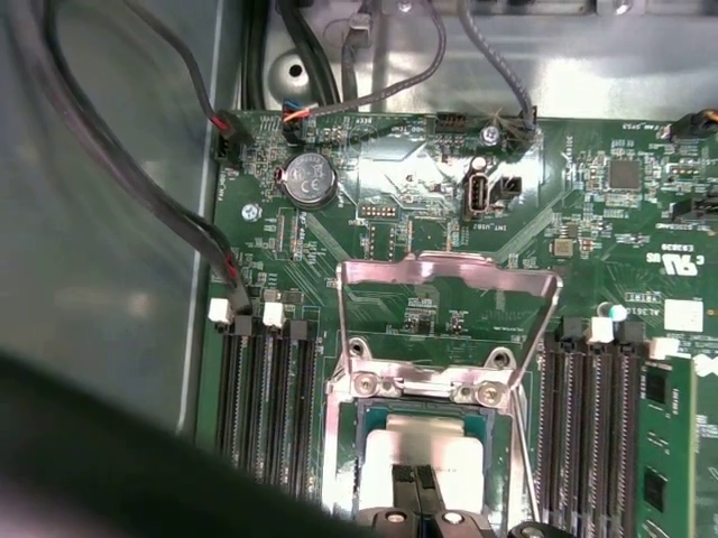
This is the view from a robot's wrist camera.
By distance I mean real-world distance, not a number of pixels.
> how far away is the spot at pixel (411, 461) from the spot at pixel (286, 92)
165 millimetres.
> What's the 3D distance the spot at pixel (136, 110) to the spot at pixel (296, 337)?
89 millimetres.
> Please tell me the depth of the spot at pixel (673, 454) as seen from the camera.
138 millimetres.
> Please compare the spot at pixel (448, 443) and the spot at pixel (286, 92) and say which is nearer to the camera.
The spot at pixel (448, 443).
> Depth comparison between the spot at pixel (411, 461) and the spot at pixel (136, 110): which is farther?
The spot at pixel (411, 461).
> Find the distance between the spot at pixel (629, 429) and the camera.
158 millimetres.
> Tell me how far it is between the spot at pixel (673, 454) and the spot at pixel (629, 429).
20 millimetres.
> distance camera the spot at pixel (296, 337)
159 millimetres.
